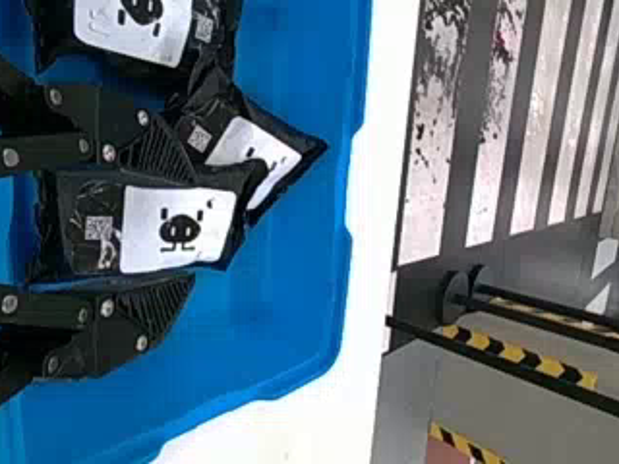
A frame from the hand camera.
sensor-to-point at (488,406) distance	2.3 m.
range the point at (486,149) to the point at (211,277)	2.4 m.
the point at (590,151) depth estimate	4.3 m.
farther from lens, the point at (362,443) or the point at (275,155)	The point at (362,443).
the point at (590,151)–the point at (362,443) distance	4.9 m.
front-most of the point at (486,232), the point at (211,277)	The point at (211,277).
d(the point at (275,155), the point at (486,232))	2.6 m.
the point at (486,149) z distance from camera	2.4 m.
